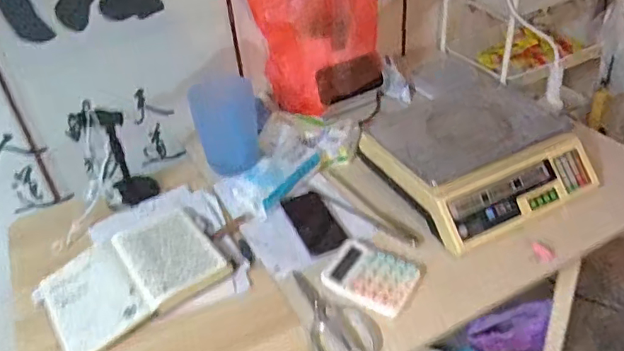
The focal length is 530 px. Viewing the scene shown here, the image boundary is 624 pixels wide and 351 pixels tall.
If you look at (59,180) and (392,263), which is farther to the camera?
(59,180)

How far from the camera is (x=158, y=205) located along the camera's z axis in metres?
1.085

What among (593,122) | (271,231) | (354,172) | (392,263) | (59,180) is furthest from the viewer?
(593,122)

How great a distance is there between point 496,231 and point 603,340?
101.0 centimetres

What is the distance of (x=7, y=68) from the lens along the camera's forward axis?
1067mm

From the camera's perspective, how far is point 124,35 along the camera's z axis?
3.850 feet

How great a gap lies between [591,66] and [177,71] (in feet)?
3.926

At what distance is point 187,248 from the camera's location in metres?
0.951

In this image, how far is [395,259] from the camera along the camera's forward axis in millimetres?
890

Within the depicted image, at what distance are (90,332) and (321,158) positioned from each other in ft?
1.821

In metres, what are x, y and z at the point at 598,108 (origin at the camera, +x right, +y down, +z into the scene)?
(0.879, -0.205, 1.612)

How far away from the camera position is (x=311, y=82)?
1223 millimetres

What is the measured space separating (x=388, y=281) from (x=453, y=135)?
341mm

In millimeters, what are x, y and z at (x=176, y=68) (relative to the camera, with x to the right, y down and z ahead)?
(-326, -258, 1268)

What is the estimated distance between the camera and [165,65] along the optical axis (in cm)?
125.4

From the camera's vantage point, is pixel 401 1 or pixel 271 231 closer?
pixel 271 231

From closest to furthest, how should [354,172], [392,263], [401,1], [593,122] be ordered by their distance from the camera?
[392,263] < [354,172] < [401,1] < [593,122]

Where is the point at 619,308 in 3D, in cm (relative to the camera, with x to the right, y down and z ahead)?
(99.0, 43.0, 169.6)

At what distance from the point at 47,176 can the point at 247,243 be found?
0.577 meters

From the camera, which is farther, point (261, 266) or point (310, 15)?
point (310, 15)

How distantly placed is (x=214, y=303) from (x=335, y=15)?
2.177 ft

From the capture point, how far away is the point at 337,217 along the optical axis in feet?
3.292

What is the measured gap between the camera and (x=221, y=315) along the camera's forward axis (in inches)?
35.25
